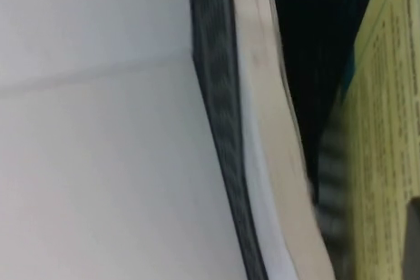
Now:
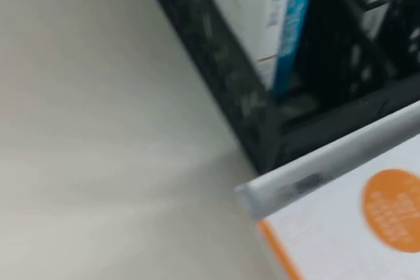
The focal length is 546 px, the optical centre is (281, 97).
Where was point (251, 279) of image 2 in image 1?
out of view
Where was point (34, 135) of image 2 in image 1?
[57, 263]
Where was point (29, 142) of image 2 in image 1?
[51, 270]
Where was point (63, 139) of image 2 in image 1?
[81, 272]
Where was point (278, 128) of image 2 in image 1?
out of view
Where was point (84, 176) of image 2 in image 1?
out of view
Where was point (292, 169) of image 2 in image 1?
out of view
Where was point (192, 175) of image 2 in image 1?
out of view
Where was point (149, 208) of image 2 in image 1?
out of view
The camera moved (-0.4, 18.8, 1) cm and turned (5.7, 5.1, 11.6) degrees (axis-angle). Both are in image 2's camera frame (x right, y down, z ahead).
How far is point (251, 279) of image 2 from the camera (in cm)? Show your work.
Same point in image 1: out of view, so can't triangulate
Depth by eye ≈ 37.4 cm
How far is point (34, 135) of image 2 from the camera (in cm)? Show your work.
Same point in image 1: (57, 263)
Lens distortion: small
Without the rotation = (57, 263) rotated by (-5.7, -5.1, -11.6) degrees = (35, 383)
Disparity in y = 383 − 135 = 248 px
Pixels from centre = 383 − 97 = 286 px
Depth = (focal length × move down − pixels from centre × move ahead) / disparity = (546 × 18.8 − 286 × 1) / 248 = (10264.8 − 286) / 248 = 9978.8 / 248 = 40.2 cm
